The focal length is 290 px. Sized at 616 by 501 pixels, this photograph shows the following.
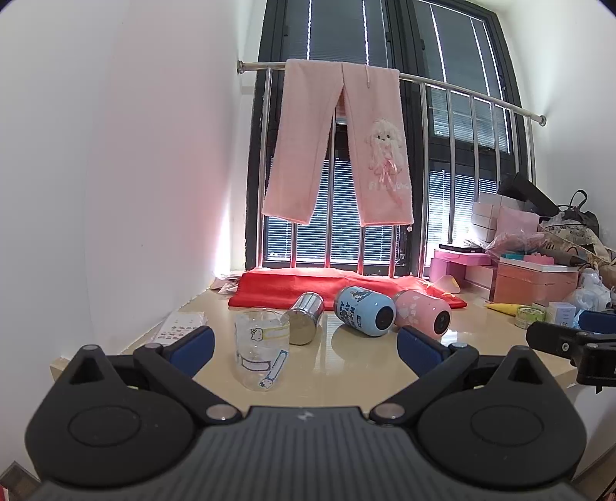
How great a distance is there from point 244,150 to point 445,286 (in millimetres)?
963

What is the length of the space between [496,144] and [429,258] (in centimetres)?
67.3

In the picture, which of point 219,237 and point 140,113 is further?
point 219,237

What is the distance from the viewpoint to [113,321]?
0.376 m

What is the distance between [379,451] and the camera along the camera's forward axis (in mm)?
46

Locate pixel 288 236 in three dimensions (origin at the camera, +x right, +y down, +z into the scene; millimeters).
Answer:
(-75, -89, 1200)

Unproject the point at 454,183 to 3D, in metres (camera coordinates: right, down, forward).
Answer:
(0.633, -0.317, 1.097)

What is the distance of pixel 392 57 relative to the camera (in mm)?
1131

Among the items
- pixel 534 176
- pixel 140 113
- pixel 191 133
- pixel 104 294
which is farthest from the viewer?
pixel 534 176

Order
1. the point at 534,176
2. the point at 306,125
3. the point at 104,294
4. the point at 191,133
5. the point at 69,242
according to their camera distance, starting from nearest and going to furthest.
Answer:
the point at 69,242 < the point at 104,294 < the point at 191,133 < the point at 306,125 < the point at 534,176

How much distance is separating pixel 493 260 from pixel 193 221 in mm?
934

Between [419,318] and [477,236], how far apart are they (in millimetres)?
736

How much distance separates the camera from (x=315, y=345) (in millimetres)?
494

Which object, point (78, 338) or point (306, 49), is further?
point (306, 49)

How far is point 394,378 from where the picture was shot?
0.377m

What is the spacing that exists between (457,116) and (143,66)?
50.75 inches

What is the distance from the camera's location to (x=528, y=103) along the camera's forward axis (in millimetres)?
1103

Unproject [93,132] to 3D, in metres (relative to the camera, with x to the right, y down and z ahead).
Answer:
(-0.292, -0.171, 0.288)

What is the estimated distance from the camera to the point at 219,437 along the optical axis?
0.162 feet

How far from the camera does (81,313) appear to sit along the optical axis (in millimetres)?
296

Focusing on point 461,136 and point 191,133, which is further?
point 461,136

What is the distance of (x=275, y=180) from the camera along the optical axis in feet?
3.348

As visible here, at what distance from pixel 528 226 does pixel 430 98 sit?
2.358 ft
